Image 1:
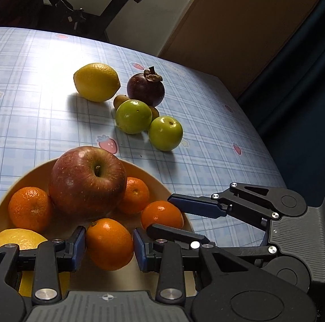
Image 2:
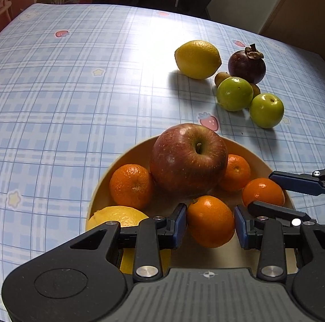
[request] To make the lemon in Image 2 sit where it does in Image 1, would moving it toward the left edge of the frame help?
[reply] Yes.
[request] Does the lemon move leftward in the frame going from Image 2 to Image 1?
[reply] Yes.
